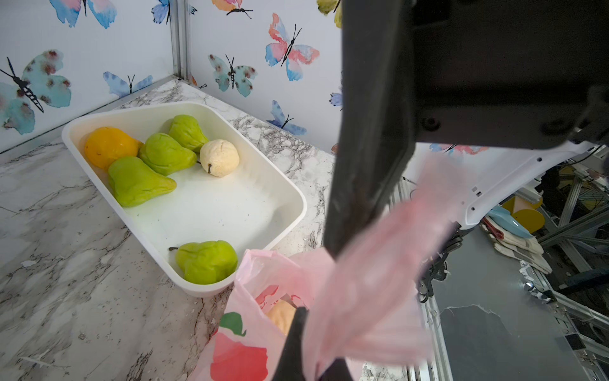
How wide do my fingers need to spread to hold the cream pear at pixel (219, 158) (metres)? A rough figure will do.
0.07 m
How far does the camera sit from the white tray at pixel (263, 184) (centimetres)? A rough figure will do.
45 cm
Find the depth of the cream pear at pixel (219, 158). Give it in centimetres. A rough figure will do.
41 cm
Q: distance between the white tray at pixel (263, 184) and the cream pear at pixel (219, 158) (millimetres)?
100 mm
